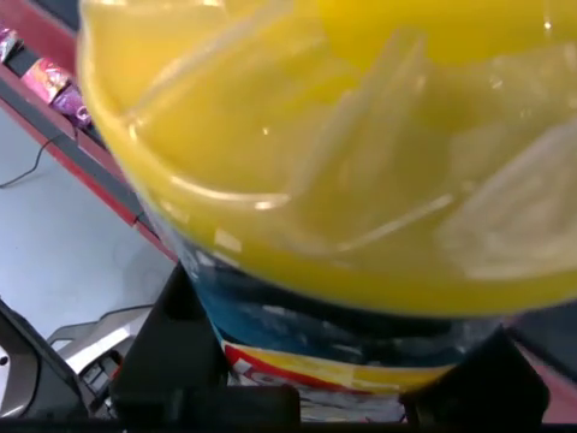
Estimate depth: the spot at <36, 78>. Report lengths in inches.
~31.9in.
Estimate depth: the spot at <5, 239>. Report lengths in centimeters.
~125.1cm.
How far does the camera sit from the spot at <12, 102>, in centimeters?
~132.6cm.
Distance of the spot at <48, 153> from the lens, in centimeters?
~132.4cm.
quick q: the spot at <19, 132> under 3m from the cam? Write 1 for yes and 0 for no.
1
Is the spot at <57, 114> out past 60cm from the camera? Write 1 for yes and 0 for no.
1
